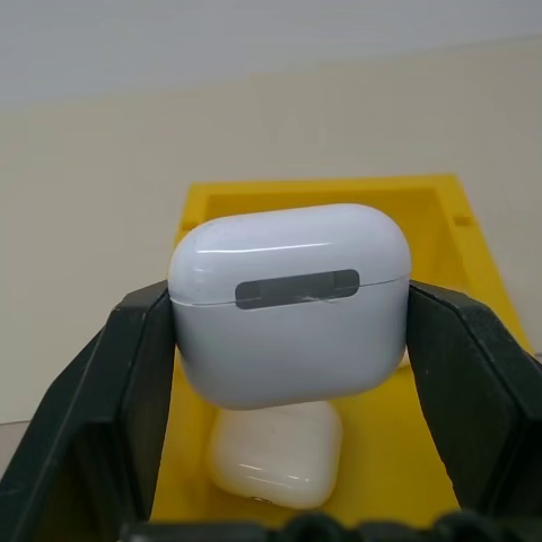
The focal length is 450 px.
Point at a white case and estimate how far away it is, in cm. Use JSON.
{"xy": [288, 302], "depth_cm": 8.7}
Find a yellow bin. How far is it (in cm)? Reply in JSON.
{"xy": [445, 216], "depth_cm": 16.8}
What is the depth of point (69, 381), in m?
0.066
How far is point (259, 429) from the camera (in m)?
0.157
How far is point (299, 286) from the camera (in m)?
0.086
